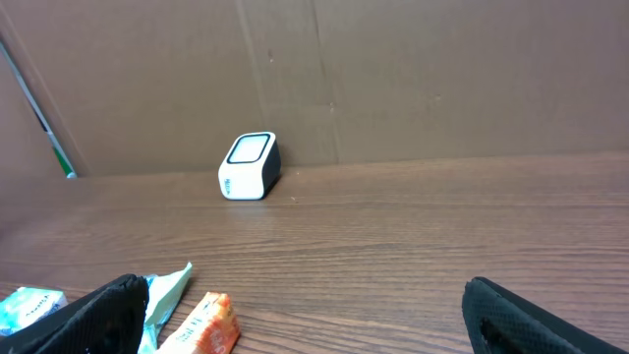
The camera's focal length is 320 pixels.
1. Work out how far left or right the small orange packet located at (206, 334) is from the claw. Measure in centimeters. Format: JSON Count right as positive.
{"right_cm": -9}
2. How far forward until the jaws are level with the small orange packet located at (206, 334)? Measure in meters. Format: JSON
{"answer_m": 0.11}
